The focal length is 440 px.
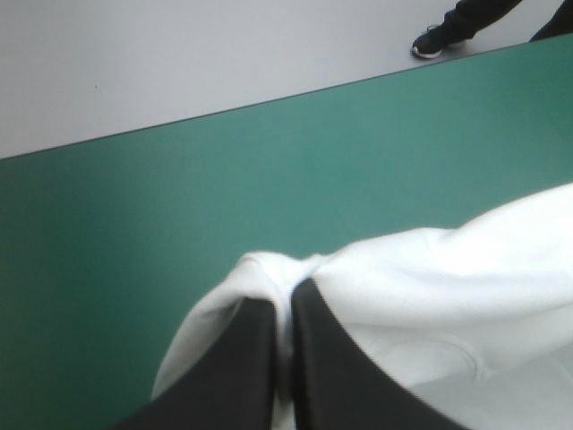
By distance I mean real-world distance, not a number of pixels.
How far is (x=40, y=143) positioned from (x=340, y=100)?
1212 mm

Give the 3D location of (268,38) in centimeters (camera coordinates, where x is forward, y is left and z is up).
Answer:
(172.0, 5.7, 60.1)

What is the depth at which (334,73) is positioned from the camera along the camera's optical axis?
64.91 inches

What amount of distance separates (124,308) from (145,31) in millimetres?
1536

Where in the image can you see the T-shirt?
(431, 269)

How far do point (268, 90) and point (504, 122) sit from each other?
1.112 meters

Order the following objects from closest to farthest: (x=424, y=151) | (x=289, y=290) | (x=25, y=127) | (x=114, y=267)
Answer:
(x=289, y=290)
(x=114, y=267)
(x=424, y=151)
(x=25, y=127)

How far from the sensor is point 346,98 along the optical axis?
0.549 metres

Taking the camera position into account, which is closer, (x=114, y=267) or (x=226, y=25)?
(x=114, y=267)

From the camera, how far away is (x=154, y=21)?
1724 mm

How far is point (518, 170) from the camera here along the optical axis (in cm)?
51.7

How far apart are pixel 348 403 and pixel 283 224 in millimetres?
385

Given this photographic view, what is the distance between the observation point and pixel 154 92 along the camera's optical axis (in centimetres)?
154.7

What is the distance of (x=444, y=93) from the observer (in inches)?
22.43

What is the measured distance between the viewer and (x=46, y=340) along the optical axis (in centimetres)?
36.8

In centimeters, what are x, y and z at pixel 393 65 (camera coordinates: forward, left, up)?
(169.2, -42.1, 48.4)

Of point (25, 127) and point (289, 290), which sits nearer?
point (289, 290)

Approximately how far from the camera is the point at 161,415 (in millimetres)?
61
